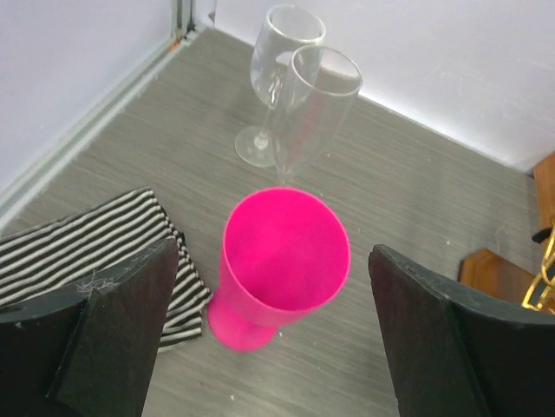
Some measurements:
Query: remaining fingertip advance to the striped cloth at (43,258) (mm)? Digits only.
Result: 80
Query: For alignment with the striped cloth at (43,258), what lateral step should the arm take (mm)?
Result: 215 to the left
